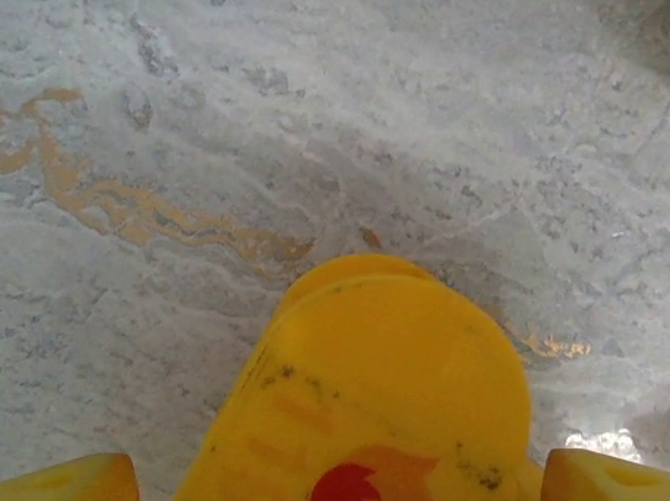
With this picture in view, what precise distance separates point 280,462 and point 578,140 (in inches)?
2.95

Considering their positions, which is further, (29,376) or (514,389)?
(29,376)

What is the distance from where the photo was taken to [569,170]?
103 mm

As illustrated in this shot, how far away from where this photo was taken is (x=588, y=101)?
0.102 m

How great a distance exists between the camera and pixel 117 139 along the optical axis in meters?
0.102

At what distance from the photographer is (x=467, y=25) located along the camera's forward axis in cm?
10.1

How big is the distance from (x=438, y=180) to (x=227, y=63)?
4.2cm

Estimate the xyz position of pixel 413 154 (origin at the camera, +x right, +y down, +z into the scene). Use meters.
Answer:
(0.014, -0.017, 0.103)

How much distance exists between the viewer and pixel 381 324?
74mm

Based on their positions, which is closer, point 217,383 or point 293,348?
point 293,348

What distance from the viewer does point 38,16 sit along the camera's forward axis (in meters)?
0.100

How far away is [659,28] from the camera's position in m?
0.101

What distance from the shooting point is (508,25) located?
0.101m

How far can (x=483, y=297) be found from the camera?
0.345ft

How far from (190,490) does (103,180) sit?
5.7 centimetres

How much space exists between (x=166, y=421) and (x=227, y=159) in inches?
1.97

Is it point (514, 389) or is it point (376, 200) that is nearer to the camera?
point (514, 389)

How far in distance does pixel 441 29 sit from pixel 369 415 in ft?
0.220

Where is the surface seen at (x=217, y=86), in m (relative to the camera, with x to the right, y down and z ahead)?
(-0.021, -0.029, 0.101)

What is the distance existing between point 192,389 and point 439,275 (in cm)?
5.0

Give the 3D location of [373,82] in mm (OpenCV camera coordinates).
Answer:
(7, -29, 102)
